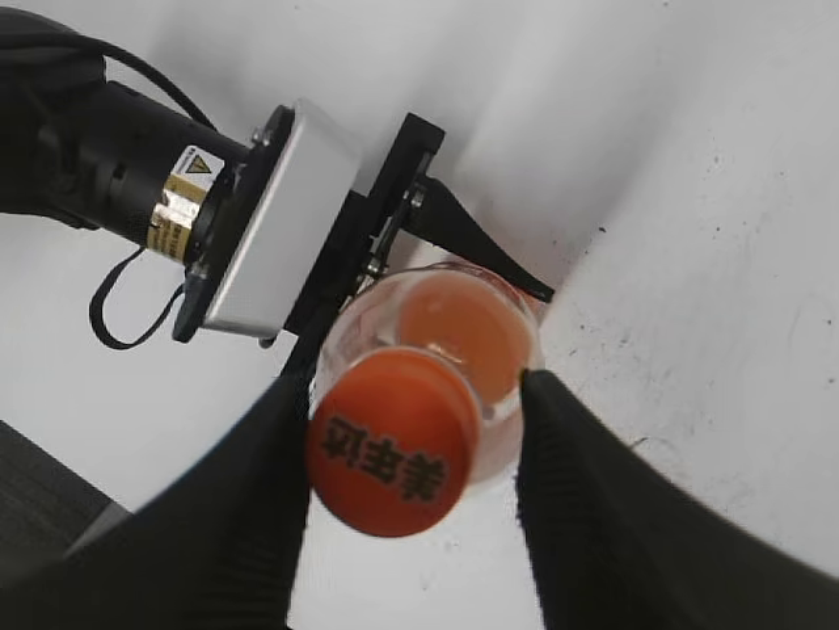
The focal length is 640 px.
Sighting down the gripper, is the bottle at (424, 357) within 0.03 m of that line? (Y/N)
Y
